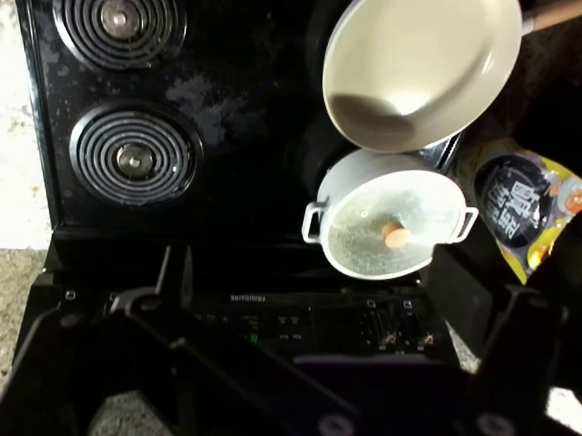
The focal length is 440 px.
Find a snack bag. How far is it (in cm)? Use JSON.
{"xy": [518, 206], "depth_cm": 74.2}
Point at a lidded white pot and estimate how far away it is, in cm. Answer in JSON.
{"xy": [384, 218], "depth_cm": 78.2}
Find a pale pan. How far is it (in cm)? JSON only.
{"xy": [421, 72], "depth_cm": 72.9}
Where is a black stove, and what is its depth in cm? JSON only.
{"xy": [251, 212], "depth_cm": 89.2}
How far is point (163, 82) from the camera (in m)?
0.711
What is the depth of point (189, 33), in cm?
66.7
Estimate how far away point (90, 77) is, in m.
0.696
